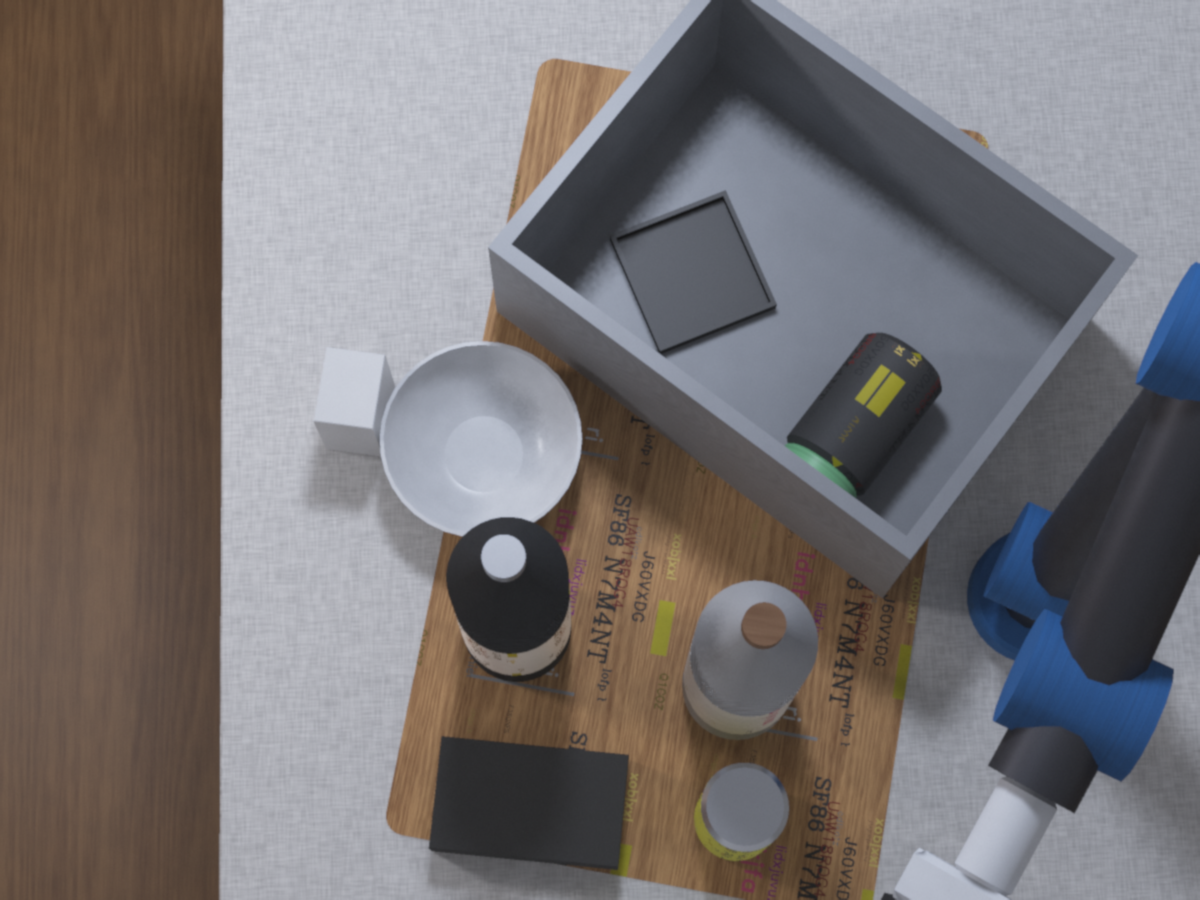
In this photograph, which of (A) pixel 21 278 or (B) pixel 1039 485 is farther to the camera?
(A) pixel 21 278

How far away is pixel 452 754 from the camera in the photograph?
5.981 ft

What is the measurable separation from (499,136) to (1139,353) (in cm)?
57.1

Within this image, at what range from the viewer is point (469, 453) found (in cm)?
191.3

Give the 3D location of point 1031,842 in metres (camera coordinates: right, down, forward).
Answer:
(0.276, 0.251, 1.483)

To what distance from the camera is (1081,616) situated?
1465mm

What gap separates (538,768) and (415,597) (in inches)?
7.05

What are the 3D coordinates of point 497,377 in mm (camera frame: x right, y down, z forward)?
(-84, -60, 1910)

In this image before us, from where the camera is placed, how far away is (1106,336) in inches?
76.52

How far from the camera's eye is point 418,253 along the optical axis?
1958mm

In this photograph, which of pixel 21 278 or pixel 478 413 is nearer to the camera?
pixel 478 413

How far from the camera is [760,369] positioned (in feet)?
6.34

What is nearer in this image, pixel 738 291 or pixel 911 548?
pixel 911 548

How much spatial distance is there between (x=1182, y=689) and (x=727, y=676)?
0.46 metres

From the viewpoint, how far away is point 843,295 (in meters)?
1.95

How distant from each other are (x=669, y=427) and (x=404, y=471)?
0.22m

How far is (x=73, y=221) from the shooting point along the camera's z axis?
2.63 m
